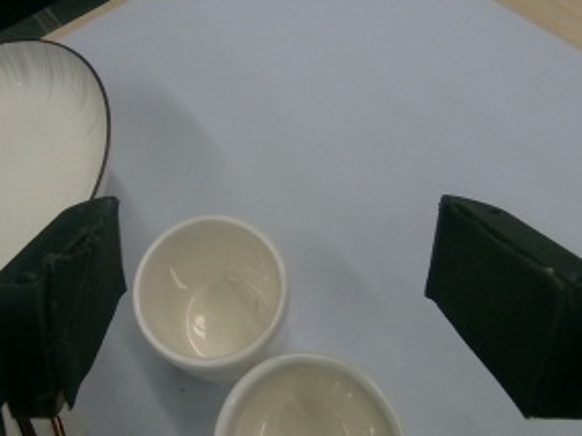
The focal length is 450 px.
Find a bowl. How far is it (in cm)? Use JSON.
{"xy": [304, 396], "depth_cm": 18.2}
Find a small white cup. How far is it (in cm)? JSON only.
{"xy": [210, 285], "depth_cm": 23.3}
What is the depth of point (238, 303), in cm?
23.3
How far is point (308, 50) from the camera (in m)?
0.324
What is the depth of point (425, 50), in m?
0.311
